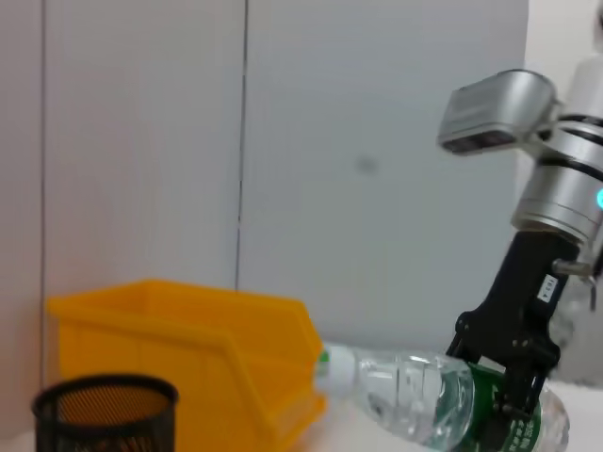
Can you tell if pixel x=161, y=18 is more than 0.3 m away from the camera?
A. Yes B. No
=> A
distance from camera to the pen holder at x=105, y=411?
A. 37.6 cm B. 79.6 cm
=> A
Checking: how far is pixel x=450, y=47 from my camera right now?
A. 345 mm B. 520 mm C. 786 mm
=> C
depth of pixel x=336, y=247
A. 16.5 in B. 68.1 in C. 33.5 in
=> C
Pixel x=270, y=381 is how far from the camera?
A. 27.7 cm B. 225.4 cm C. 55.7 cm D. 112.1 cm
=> C
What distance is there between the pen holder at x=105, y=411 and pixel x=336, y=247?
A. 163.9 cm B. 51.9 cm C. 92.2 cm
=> B
